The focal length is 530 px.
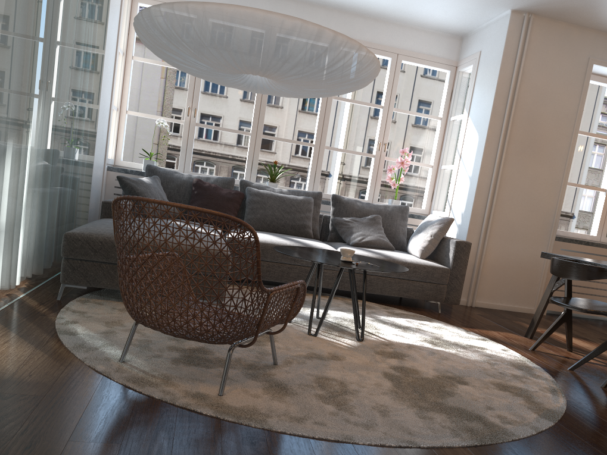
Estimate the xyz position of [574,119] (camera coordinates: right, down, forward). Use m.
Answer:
(2.63, -1.05, 5.21)

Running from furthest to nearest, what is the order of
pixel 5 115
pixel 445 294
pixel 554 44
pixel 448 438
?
pixel 554 44, pixel 445 294, pixel 5 115, pixel 448 438

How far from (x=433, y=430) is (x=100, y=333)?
1.59 m

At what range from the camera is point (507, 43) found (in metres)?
5.02

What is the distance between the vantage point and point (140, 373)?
2076 mm

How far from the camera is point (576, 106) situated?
520 cm

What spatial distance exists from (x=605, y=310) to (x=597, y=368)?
0.41 metres

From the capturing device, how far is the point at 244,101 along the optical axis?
59881 mm

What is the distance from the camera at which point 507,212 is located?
517 centimetres

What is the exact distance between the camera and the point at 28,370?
77.4 inches

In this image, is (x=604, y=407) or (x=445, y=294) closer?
(x=604, y=407)

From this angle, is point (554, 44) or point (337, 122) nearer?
point (554, 44)

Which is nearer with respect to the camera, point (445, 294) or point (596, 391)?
point (596, 391)

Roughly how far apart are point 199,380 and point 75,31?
2573 millimetres

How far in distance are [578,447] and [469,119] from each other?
3.99 metres

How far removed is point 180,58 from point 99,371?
185 centimetres

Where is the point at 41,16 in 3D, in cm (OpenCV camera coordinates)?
(-137, -110, 284)

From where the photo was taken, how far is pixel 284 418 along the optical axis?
1.86 meters

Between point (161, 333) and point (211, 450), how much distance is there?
1176mm

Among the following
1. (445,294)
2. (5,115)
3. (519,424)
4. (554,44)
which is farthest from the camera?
(554,44)

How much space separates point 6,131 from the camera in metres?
2.52

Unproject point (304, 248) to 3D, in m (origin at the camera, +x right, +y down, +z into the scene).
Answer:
(0.00, 0.14, 3.52)

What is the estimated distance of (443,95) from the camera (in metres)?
34.2
